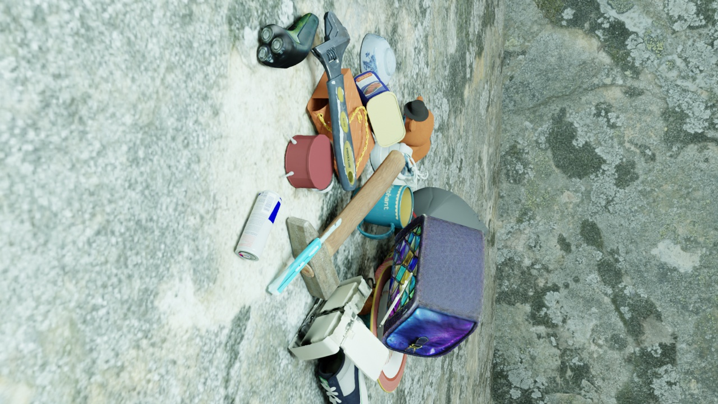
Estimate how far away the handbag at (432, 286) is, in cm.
90.3
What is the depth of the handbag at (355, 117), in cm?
87.8
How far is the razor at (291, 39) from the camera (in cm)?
71.8
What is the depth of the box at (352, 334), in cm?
79.5
